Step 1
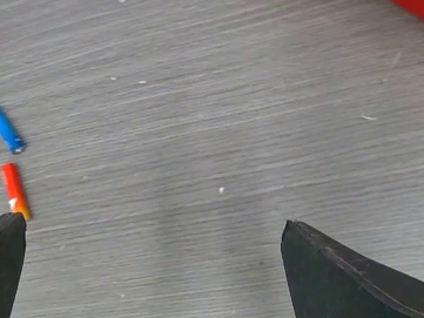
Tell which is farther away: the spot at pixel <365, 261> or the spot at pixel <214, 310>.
the spot at pixel <214, 310>
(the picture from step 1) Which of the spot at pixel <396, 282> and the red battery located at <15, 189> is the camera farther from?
the red battery located at <15, 189>
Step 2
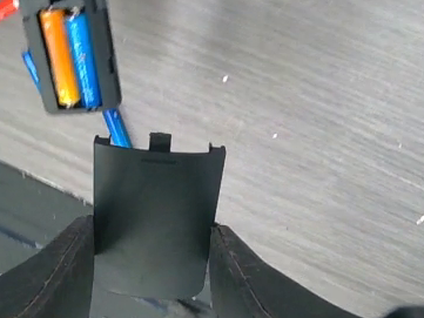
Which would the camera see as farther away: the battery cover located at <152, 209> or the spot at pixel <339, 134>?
the spot at pixel <339, 134>
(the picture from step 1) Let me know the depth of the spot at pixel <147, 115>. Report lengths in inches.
roughly 11.9 inches
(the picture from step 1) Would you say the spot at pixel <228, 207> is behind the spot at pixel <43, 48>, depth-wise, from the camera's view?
nope
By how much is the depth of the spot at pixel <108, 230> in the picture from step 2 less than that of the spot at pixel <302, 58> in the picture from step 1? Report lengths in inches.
6.1 inches
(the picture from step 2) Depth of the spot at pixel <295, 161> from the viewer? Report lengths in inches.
roughly 12.3 inches
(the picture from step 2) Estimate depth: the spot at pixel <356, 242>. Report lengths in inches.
roughly 12.9 inches
